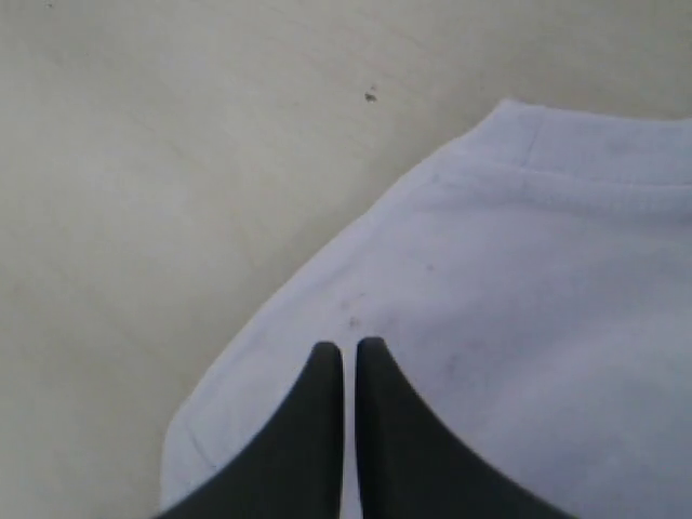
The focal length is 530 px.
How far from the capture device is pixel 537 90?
0.498ft

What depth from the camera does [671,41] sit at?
13.8cm

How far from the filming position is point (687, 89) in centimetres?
13.7

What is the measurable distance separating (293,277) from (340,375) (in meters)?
0.090

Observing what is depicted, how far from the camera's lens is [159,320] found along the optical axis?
22.0 cm

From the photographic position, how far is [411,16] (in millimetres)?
168

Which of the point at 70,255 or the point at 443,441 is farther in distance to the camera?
the point at 70,255

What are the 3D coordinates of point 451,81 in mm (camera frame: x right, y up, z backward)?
(33, 47, -163)

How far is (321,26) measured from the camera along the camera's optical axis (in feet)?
0.597

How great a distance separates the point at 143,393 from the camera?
0.741 ft

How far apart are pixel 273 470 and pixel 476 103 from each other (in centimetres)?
12.4

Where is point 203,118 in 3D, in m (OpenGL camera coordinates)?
(-0.054, 0.045, -0.206)

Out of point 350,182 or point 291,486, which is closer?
point 291,486

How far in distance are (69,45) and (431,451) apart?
24.9 centimetres

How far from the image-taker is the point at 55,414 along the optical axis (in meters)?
0.251

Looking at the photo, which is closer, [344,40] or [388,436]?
[388,436]

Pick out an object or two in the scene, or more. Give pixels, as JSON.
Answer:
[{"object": "cloth", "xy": [518, 303]}]
